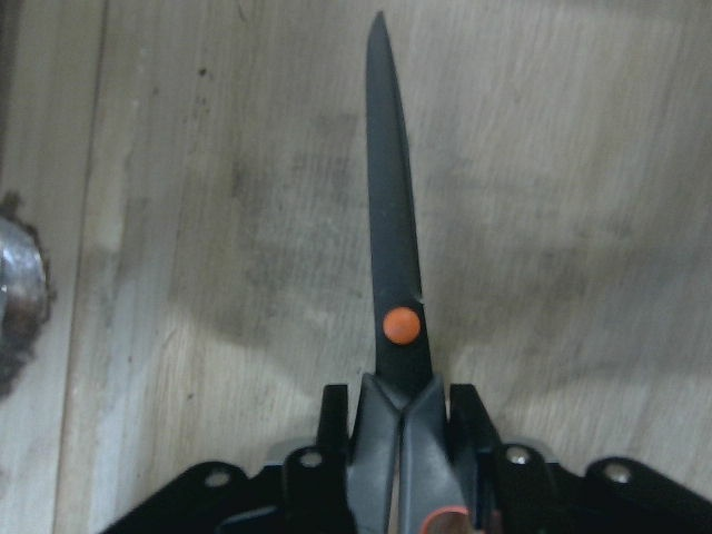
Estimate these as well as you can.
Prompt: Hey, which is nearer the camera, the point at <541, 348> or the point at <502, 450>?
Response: point at <502, 450>

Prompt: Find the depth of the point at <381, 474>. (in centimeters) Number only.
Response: 13.4

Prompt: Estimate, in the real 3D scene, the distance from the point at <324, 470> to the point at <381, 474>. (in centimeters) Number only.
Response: 2.9

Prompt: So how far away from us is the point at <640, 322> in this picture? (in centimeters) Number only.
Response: 15.4

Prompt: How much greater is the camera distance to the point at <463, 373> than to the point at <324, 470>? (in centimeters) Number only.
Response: 4.5

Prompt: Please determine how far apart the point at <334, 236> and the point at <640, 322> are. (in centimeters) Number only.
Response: 9.5

